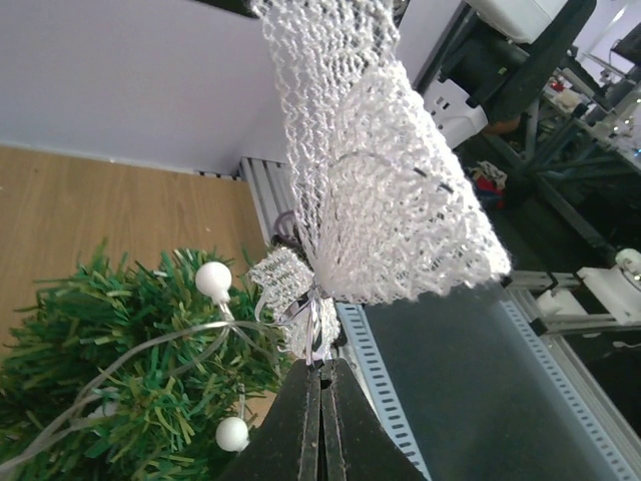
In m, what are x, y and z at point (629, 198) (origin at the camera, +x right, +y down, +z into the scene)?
(2.377, -0.350, 2.975)

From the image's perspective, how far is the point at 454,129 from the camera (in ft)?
1.347

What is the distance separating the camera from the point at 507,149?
3479 mm

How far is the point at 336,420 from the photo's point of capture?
0.224 ft

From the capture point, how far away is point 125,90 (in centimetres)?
59.7

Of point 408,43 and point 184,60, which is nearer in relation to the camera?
point 184,60

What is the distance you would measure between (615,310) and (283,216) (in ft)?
2.555

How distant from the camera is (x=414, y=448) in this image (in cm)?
47.4

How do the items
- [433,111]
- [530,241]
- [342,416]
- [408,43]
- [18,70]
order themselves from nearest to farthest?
[342,416] < [433,111] < [18,70] < [408,43] < [530,241]

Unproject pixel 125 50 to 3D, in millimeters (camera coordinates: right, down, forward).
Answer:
(-277, -278, 557)

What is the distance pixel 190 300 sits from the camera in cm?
17.2

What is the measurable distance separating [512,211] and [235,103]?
10.019 feet

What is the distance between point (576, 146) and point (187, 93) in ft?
11.841

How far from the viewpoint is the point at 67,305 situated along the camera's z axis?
0.186m

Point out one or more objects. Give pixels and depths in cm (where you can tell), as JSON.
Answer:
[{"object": "bow", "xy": [391, 200]}, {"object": "tree", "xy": [131, 372], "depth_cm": 15.4}]

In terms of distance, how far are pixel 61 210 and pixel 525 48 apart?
56.4cm

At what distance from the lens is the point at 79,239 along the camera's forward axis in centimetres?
48.6

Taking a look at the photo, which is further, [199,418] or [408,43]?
[408,43]
